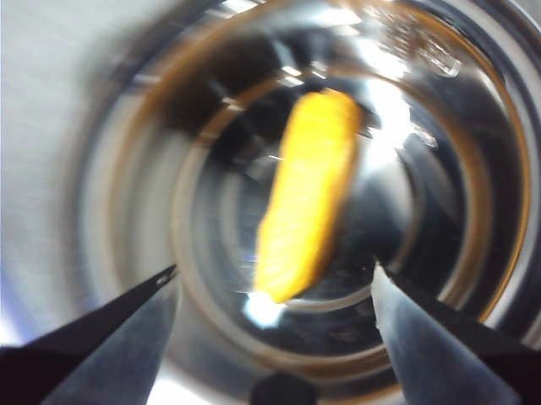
<question>What's the depth to the yellow corn @ <306, 197>?</question>
<answer>207 millimetres.</answer>
<question>How far does the camera sit from the spot at <372, 313>?</question>
<answer>239 millimetres.</answer>
<question>What's the difference between how far the spot at <19, 55> is and how far the spot at <396, 202> is from the camera?</question>
<answer>184 millimetres.</answer>
